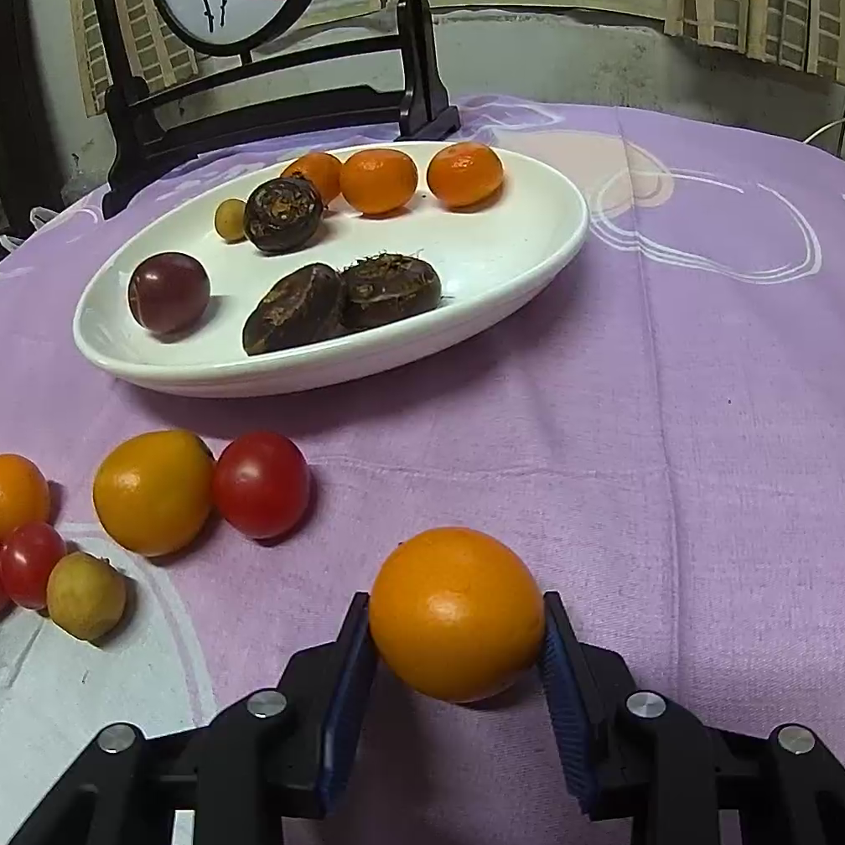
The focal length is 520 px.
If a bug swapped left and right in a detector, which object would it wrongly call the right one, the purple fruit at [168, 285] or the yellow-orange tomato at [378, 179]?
The purple fruit
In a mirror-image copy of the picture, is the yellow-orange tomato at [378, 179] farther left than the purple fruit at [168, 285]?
Yes
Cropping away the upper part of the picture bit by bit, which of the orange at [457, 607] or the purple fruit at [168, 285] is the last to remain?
The orange
